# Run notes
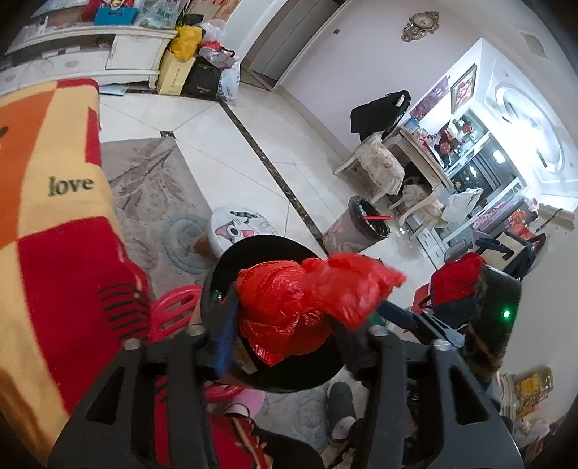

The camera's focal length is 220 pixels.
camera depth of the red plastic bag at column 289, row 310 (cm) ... 9.4
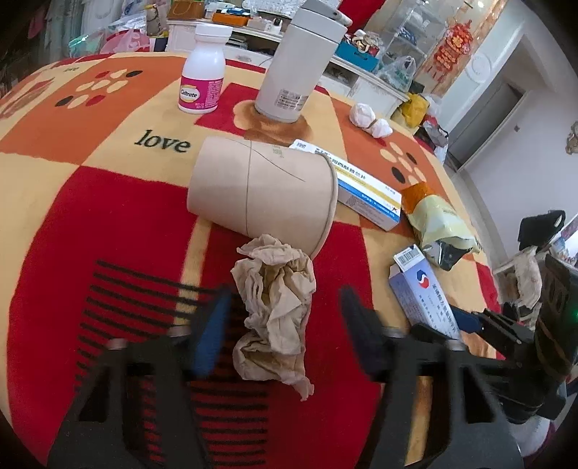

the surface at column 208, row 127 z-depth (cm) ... 20.4
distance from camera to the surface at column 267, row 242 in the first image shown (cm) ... 29.3
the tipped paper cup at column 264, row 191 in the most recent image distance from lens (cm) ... 12.4
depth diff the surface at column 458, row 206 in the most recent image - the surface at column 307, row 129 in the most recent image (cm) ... 8.9
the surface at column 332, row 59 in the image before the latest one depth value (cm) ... 217.2
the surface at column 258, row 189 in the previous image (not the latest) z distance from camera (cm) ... 117.6
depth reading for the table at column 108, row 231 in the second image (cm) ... 11.6
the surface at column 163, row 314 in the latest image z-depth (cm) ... 10.7
